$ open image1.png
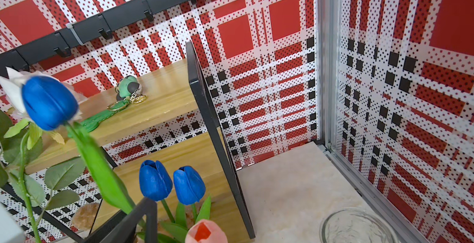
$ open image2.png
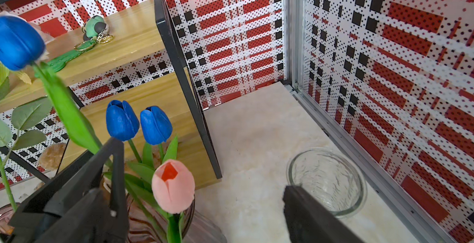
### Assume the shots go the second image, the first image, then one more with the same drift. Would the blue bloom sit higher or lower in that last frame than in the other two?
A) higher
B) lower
B

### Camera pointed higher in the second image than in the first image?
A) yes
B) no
B

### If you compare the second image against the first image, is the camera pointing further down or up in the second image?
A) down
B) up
A

